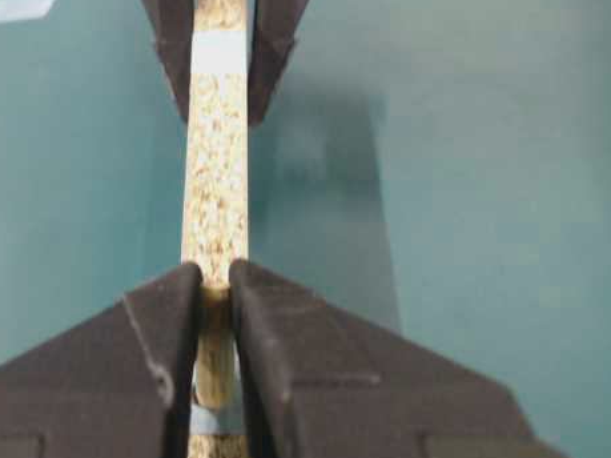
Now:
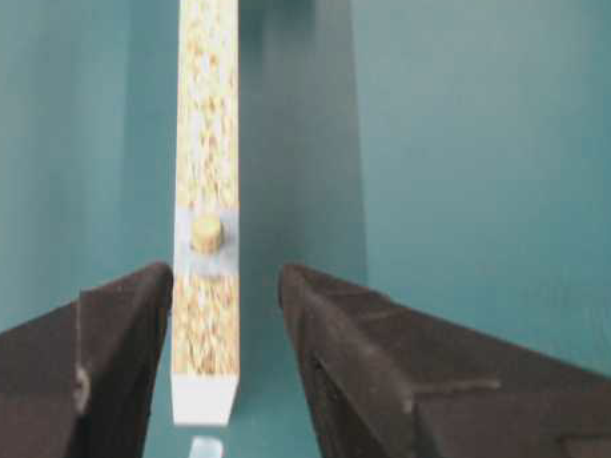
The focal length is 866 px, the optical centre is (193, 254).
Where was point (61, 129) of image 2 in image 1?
[71, 312]
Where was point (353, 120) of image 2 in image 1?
[393, 288]
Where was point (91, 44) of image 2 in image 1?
[107, 229]
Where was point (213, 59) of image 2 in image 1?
[220, 204]
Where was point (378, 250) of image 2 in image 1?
hidden
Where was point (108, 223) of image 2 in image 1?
hidden
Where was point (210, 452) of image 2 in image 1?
out of view
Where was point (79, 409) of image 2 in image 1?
on the gripper
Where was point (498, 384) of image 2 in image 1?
on the gripper
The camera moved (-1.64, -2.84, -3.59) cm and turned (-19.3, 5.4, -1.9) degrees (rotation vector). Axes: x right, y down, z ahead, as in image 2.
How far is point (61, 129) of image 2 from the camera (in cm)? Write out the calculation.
In image 1: (71, 312)
Lens distortion: small
Corrected for the turn = (71, 312) rotated by (19.3, -5.4, 1.9) degrees = (-17, 7)
Parallax in y = 7 - 129 = -122 px
Pixels from centre = 7 - 254 = -247 px
Depth = (focal length · move down - pixels from centre · move ahead) / parallax = (866 · (-2.84) - (-247) · (-3.59)) / (-122) = (-2459.44 - 886.73) / (-122) = -3346.17 / (-122) = 27.4 cm
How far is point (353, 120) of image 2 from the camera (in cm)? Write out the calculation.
In image 1: (393, 288)
Lens distortion: small
Corrected for the turn = (393, 288) rotated by (19.3, -5.4, 1.9) degrees = (318, -4)
Parallax in y = -4 - 120 = -124 px
Pixels from centre = -4 - 254 = -258 px
Depth = (focal length · move down - pixels from centre · move ahead) / parallax = (866 · (-2.84) - (-258) · (-3.59)) / (-124) = (-2459.44 - 926.22) / (-124) = -3385.66 / (-124) = 27.3 cm
